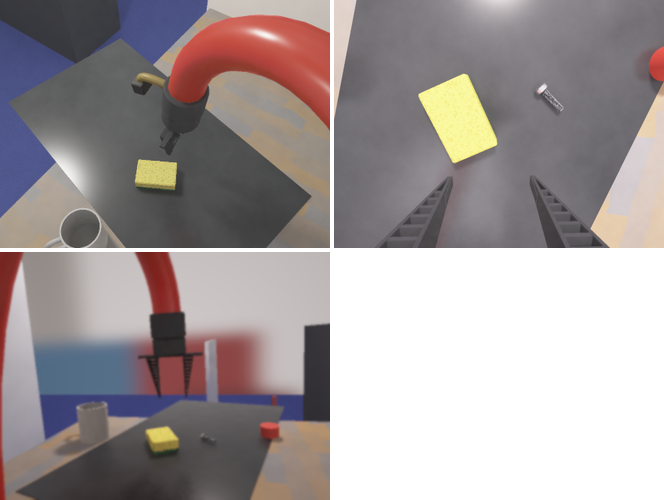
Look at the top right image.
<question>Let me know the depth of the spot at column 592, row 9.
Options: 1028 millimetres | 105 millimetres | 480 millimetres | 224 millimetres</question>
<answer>224 millimetres</answer>
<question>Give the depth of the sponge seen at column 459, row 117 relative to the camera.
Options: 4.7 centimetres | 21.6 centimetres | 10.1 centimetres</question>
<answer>21.6 centimetres</answer>
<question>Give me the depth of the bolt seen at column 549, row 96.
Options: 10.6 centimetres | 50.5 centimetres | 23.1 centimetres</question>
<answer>23.1 centimetres</answer>
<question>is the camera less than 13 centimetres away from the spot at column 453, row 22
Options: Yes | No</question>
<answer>No</answer>
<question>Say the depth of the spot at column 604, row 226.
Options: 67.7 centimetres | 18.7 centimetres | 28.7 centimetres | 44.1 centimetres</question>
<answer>28.7 centimetres</answer>
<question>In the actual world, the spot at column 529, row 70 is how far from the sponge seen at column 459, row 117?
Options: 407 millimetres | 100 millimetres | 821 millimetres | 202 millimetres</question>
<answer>100 millimetres</answer>
